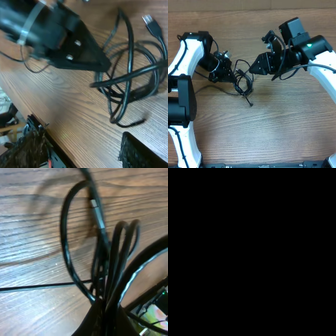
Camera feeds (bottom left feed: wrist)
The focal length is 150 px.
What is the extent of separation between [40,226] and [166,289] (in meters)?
0.54

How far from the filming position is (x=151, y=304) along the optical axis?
1.543ft

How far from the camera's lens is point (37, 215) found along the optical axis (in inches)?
5.04

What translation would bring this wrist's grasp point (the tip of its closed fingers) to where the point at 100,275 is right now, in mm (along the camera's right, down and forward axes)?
(5, -6, 84)

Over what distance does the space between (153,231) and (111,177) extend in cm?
15.5

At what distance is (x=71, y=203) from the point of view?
0.14m

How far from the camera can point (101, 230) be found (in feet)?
0.55

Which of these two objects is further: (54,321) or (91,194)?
(54,321)

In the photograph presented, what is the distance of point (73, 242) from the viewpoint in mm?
167

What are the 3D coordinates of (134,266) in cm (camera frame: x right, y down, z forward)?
(2.2, 0.6, 6.4)

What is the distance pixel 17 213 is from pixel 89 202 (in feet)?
0.21

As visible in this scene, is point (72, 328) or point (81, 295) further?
point (72, 328)

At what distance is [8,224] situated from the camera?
0.397 ft

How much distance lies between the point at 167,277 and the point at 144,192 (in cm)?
45.9

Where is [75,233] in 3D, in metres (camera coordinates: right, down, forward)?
(-0.008, -0.019, 0.161)

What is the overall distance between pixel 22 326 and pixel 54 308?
44mm

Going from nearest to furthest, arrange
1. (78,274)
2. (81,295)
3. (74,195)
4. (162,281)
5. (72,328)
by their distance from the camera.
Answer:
(74,195) < (78,274) < (81,295) < (72,328) < (162,281)

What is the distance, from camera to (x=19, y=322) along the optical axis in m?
0.20

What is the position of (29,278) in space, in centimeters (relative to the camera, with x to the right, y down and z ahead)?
(-5.5, 2.7, 16.4)

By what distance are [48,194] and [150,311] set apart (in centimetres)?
49.1

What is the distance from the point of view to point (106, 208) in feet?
0.53

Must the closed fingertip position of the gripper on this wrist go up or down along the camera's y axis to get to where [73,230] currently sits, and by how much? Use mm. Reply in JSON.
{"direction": "up", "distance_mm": 56}

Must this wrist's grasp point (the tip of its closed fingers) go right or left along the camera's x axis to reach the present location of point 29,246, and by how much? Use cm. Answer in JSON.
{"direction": "left", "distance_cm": 6.2}

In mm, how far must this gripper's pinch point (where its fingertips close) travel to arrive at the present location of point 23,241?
87

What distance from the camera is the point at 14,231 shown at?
126mm

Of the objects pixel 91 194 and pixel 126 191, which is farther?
pixel 126 191

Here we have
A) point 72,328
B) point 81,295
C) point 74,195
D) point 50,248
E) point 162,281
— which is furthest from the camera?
point 162,281
